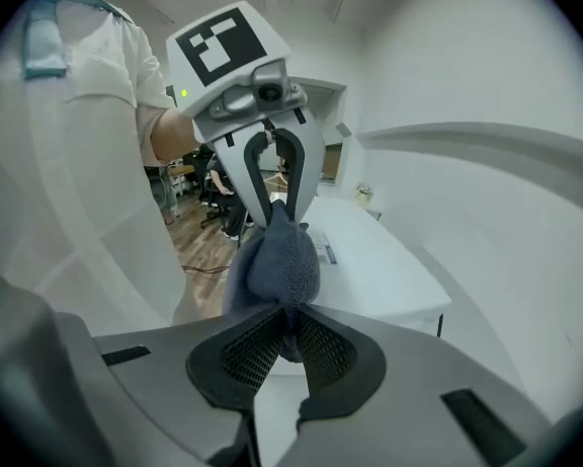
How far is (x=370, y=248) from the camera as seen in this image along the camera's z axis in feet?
0.888

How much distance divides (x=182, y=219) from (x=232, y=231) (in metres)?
1.169

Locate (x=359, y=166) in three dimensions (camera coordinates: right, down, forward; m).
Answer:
(0.924, -0.896, 1.860)

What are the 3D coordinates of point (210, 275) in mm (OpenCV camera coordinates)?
(-813, 420, 1399)

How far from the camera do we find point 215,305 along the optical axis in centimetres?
113.0

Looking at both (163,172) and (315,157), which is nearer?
(315,157)

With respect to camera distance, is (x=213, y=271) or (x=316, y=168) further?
(x=213, y=271)

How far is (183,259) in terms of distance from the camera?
1504mm

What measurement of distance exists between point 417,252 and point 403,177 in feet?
2.173

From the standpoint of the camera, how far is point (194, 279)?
4.322ft

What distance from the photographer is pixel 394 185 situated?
1.185 metres

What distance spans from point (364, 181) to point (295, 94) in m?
1.945

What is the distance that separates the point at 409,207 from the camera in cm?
99.8

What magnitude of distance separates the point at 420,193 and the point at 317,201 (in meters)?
0.940

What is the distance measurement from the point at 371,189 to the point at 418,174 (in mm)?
673

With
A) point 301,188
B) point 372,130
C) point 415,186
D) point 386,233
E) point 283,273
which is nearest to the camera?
point 283,273

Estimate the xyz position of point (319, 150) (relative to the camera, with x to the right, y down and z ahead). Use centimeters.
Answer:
(2.5, -7.3, 12.4)

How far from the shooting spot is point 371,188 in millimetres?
1565

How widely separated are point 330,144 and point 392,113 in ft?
8.050

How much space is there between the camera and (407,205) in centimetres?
102.2

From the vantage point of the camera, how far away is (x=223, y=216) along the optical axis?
2.254 metres

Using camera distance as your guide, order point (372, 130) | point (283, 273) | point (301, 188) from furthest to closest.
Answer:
point (372, 130) > point (301, 188) > point (283, 273)

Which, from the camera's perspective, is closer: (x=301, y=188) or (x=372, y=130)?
(x=301, y=188)
